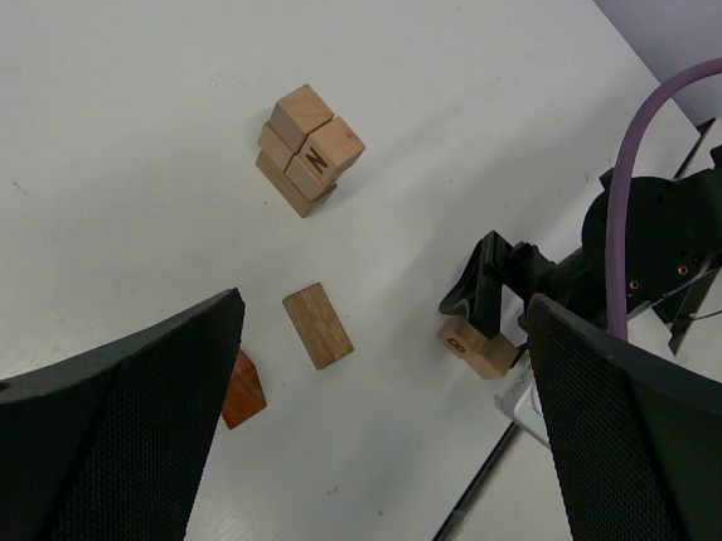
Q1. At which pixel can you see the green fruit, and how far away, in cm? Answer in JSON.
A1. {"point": null, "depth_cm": null}

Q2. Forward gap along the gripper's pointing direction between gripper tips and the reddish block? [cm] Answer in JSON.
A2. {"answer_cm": 4.9}

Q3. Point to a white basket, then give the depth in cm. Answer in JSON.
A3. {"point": null, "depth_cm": null}

